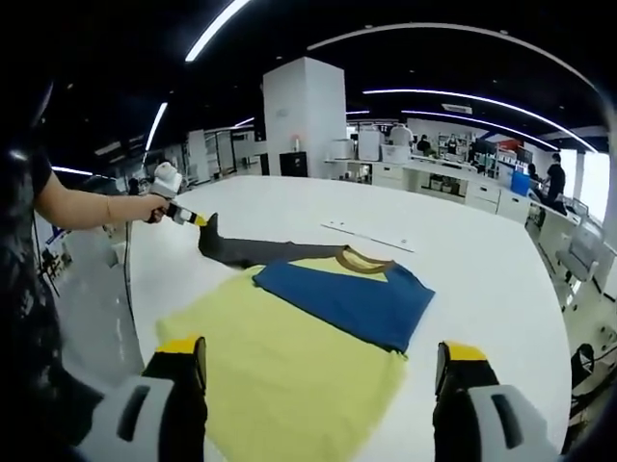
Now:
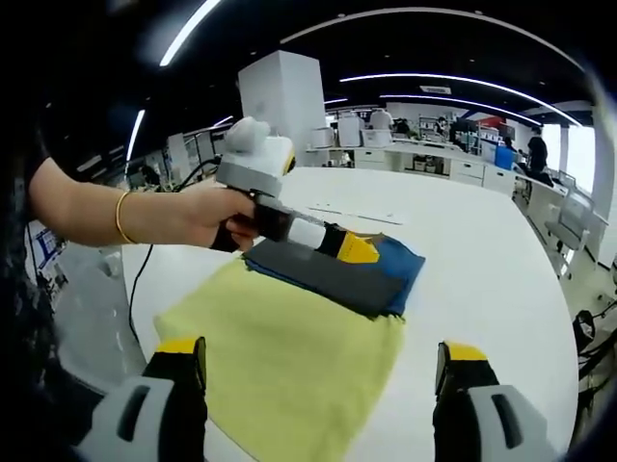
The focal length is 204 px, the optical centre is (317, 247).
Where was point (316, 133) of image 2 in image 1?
[336, 144]
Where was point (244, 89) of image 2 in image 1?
[267, 94]
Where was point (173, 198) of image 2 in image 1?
moved
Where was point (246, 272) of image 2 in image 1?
[252, 288]
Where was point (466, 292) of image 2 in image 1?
[470, 330]
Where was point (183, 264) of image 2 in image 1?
[190, 269]
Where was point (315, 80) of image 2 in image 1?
[339, 90]
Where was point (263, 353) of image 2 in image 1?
[262, 375]
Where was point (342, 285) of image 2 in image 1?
[349, 313]
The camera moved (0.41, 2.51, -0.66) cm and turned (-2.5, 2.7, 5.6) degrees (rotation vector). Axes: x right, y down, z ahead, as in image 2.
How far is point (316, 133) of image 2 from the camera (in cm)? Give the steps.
In image 1: (336, 144)
Lens distortion: too large to triangulate
Depth by eye ≈ 245.2 cm
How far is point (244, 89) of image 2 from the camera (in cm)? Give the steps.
In image 1: (267, 94)
Lens distortion: too large to triangulate
Depth by eye ≈ 240.2 cm
